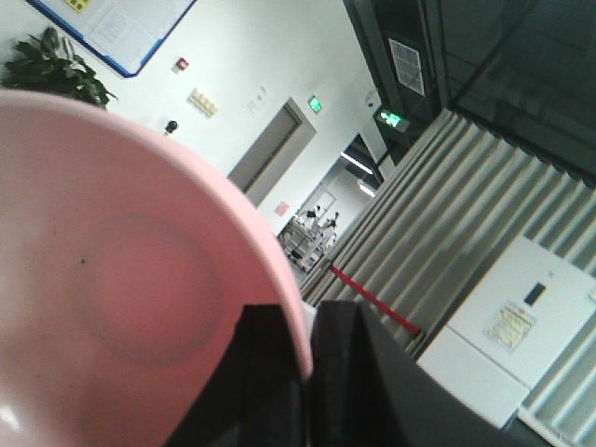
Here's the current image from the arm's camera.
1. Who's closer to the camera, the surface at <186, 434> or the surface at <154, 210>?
surface at <186, 434>
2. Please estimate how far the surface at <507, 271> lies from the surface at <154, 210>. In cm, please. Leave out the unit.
303.1
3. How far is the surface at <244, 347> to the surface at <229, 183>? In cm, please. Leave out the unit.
4.1
